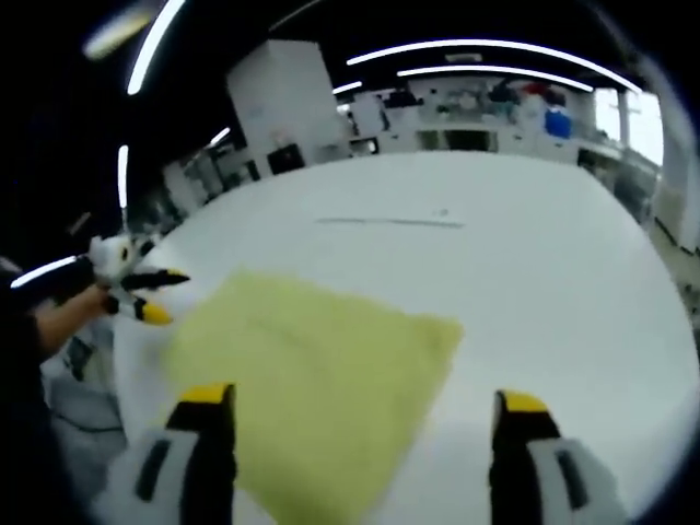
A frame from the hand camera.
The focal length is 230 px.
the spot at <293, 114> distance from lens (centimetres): 222.6
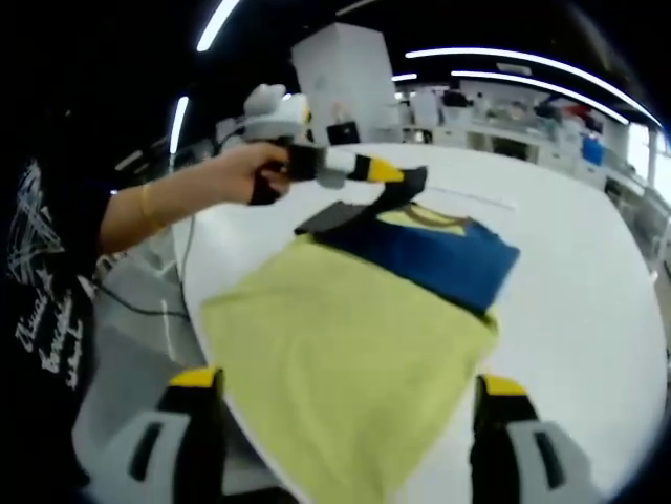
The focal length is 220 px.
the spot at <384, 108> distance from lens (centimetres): 215.4
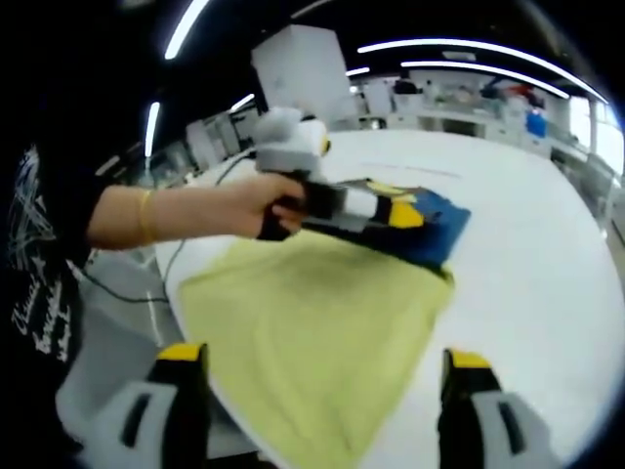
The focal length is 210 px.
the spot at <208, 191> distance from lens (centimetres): 17.8
